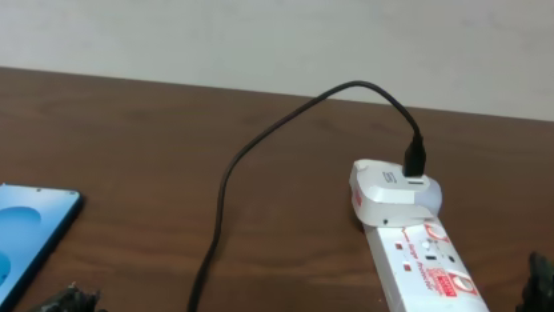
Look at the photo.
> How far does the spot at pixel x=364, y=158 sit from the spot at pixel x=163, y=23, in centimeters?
It's about 31.0cm.
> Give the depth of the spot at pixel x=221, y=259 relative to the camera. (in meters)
0.318m.
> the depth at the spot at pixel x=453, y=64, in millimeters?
Estimated at 599mm.
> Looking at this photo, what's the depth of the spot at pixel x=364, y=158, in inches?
Estimated at 18.3in.
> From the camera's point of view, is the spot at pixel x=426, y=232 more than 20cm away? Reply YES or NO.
YES
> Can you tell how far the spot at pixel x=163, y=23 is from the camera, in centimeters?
Somewhere near 55.8cm.
